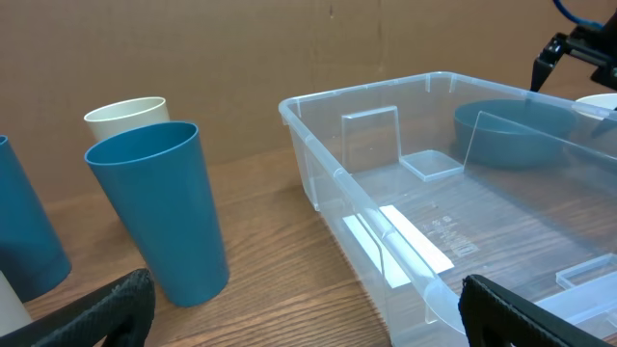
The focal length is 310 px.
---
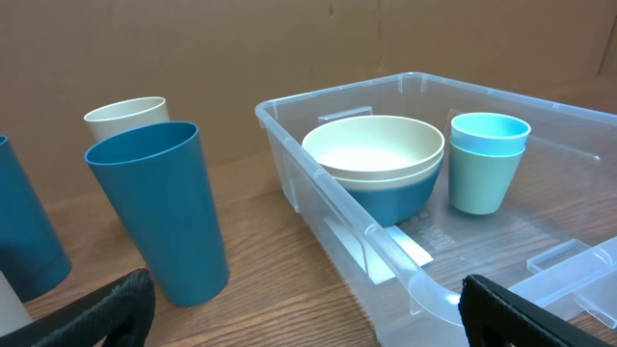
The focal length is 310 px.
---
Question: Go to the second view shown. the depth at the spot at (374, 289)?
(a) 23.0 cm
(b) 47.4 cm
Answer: a

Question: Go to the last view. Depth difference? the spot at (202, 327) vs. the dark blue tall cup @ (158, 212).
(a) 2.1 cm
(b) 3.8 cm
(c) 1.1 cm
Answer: b

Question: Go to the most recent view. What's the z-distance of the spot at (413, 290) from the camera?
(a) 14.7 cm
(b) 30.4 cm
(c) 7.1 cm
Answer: a

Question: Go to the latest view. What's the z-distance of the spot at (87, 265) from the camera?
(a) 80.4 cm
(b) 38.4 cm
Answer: b

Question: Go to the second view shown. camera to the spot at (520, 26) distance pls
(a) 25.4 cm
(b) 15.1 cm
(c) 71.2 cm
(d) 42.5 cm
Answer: c

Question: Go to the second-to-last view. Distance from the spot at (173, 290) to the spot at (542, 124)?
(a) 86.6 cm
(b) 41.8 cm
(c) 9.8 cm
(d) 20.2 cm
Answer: b

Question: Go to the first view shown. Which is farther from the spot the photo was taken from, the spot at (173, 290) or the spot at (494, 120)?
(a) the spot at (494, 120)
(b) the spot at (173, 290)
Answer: a

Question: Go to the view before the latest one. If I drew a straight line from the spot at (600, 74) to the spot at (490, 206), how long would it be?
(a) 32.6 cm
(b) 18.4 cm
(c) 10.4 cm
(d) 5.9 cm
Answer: b

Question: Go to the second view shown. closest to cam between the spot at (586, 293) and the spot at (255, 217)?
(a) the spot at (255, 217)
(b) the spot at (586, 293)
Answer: b

